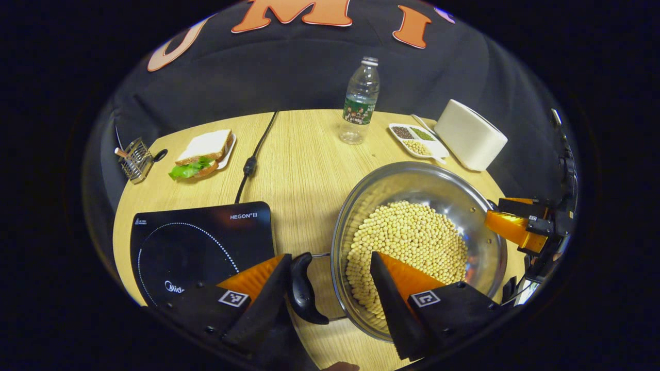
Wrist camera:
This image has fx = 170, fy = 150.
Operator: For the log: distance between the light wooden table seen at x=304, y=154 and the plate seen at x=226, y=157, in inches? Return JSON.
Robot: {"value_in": 5.6}
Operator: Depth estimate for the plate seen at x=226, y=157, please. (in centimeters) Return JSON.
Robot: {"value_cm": 24.3}
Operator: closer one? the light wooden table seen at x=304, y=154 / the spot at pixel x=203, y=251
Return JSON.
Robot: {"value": "spot at pixel x=203, y=251"}
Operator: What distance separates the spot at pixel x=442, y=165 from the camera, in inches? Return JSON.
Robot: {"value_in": 11.8}
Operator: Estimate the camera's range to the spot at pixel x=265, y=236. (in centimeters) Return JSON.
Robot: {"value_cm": 14.3}
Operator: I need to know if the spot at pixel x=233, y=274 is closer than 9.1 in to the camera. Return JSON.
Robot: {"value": true}
